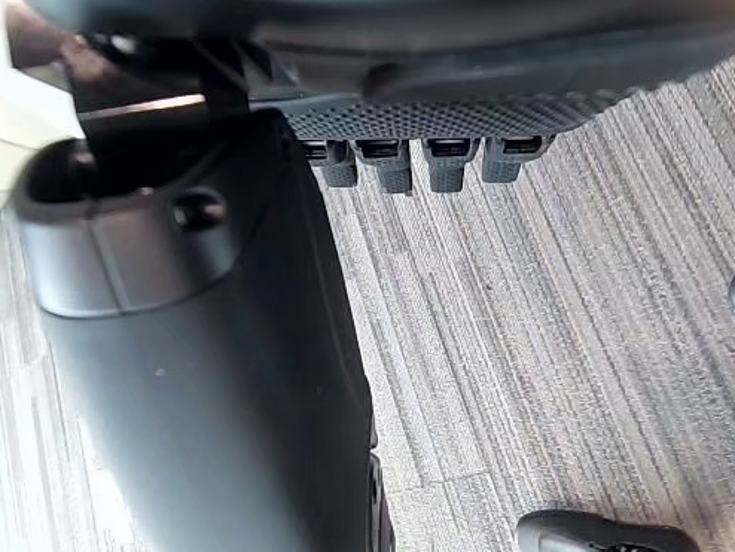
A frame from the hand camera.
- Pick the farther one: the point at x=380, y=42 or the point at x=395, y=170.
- the point at x=395, y=170
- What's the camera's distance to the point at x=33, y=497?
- 46.0 inches
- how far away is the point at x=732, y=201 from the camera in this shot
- 19.3 inches
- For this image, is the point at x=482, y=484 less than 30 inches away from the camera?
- yes
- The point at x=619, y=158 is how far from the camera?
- 21.6 inches
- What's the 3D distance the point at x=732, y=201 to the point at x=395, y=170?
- 22.3 inches
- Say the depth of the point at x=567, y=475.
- 22.5 inches
